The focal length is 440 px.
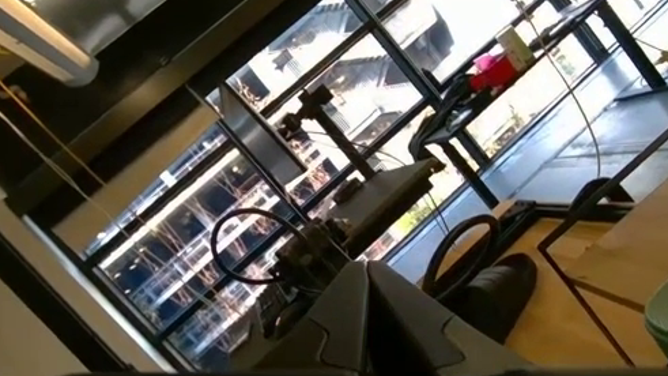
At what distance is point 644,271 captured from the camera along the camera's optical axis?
1.003 ft

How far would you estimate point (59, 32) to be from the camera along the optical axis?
2098mm

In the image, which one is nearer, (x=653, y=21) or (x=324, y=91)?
(x=324, y=91)

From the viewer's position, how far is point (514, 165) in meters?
3.432

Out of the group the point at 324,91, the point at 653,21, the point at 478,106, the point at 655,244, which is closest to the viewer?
the point at 655,244

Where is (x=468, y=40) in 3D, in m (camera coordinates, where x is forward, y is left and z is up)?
(3.833, -1.152, 1.263)

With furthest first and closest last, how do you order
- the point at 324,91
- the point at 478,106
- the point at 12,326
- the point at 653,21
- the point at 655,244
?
1. the point at 653,21
2. the point at 12,326
3. the point at 478,106
4. the point at 324,91
5. the point at 655,244

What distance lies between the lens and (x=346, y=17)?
11.968 ft

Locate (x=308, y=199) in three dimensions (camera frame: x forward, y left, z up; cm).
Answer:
(345.1, 20.3, -9.3)

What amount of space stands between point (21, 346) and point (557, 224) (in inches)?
134.70

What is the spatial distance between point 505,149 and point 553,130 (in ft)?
1.290

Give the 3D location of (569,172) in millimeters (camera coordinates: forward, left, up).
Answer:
(2888, -1531, 100)

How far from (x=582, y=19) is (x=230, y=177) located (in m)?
2.596

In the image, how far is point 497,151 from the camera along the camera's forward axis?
11.567 feet

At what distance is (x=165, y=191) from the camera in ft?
11.239

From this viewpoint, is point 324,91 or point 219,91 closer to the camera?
point 324,91

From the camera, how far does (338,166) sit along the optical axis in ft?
11.439

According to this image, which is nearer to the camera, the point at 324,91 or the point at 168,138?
the point at 324,91

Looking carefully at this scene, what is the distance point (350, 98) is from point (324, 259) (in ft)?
10.753

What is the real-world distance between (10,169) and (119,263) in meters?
1.032

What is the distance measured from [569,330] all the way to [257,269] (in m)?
3.150

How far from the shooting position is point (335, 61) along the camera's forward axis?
3.643 meters

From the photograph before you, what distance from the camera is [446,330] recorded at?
69 mm
